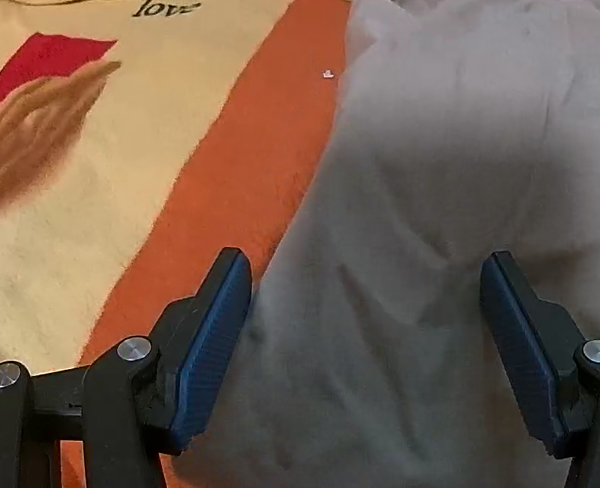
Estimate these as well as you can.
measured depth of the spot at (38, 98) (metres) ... 0.222
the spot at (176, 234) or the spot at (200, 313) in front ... spot at (200, 313)
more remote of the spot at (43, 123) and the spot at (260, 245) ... spot at (43, 123)
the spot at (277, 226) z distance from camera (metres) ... 0.168
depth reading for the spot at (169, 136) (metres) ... 0.188
